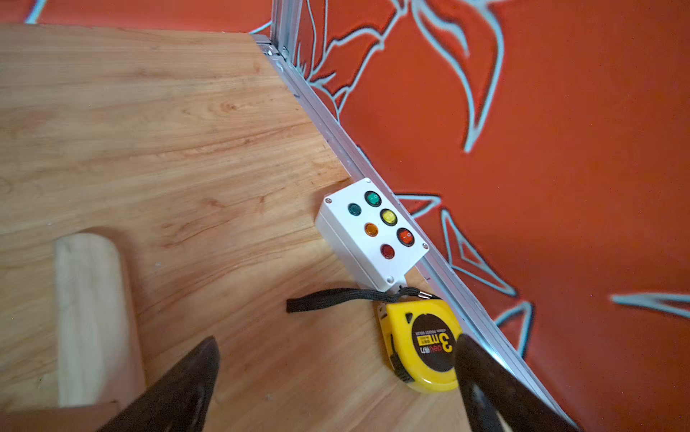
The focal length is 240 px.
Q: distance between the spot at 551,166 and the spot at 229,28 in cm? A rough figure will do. 47 cm
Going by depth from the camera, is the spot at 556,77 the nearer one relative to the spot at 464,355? no
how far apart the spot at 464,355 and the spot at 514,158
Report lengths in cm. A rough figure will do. 18 cm
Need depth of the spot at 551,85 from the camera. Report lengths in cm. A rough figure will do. 17 cm
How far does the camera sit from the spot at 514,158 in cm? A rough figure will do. 21 cm
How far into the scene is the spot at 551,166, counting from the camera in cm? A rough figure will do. 19 cm
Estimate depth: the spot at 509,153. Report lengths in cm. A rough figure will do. 21 cm
